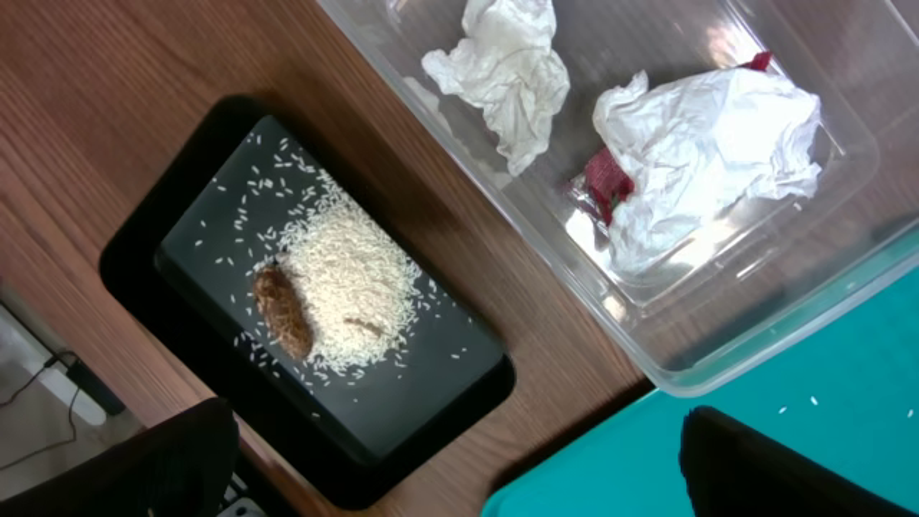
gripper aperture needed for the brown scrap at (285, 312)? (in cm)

2.7 cm

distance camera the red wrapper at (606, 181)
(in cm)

27.5 cm

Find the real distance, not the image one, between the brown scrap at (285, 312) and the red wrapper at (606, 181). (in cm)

24.2 cm

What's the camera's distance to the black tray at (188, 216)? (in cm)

35.5 cm

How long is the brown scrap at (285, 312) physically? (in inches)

2.8 in

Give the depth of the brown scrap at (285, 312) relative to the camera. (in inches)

13.6 in

